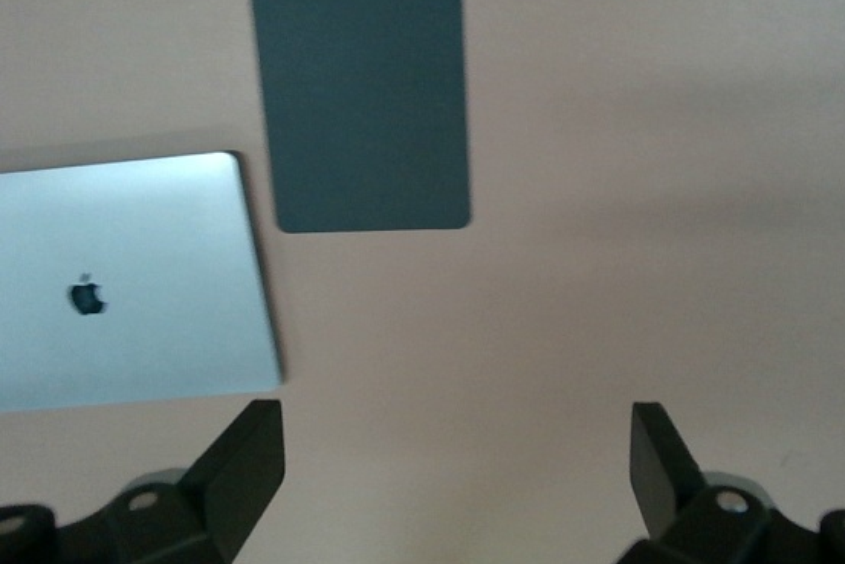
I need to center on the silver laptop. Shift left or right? That's left.
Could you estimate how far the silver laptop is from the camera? Close to 50.0cm.
